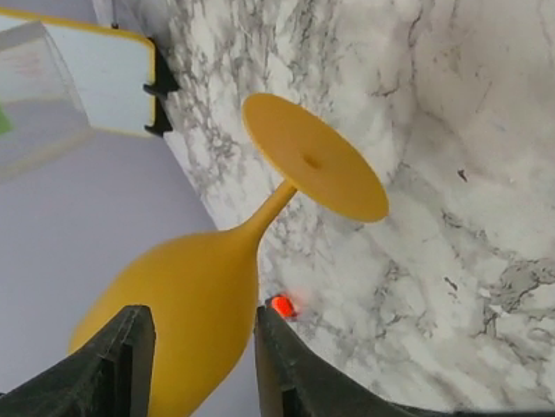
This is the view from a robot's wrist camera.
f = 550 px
Check whether the surface at <20, 311> lies at a greater depth than the surface at <495, 293>. Answer: Yes.
So which is further, the surface at <57, 4> or the surface at <382, 130>? Answer: surface at <57, 4>
what depth is the surface at <543, 183> at
(in mm) Just the number. Answer: 209
Estimate depth: the surface at <123, 191>. (in mm) Just the number. Answer: 931
